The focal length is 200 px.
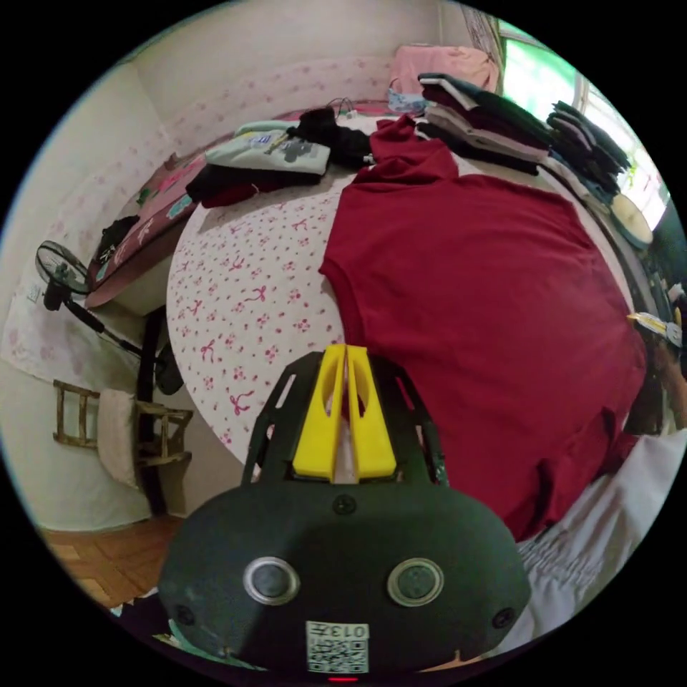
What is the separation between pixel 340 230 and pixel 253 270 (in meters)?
0.146

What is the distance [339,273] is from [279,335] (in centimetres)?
10.7

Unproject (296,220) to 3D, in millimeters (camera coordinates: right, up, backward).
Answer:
(-87, 223, -307)

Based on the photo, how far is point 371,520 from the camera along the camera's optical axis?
0.041m

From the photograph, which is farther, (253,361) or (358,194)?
(358,194)

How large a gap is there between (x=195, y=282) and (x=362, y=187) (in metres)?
0.349

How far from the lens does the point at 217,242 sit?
12.64 inches

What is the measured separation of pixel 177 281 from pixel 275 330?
281 mm

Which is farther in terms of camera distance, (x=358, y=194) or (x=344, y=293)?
(x=358, y=194)

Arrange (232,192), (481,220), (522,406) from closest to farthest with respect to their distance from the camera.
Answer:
1. (522,406)
2. (481,220)
3. (232,192)

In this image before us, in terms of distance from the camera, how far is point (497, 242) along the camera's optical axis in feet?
0.818

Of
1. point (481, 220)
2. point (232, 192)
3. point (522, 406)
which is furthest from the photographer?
point (232, 192)

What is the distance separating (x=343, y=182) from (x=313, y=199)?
0.083 meters

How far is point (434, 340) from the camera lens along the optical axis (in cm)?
21.4

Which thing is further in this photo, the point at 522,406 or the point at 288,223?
the point at 288,223

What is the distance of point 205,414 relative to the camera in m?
0.219

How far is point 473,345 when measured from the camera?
0.681ft

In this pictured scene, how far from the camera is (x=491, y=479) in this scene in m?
0.160

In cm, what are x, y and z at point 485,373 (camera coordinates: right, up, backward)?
(15.9, -3.0, -19.6)

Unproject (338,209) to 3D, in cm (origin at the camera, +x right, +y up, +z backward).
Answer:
(-1.3, 22.9, -28.7)

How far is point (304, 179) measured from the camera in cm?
32.0

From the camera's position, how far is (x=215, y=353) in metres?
0.244

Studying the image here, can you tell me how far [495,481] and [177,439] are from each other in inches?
69.16
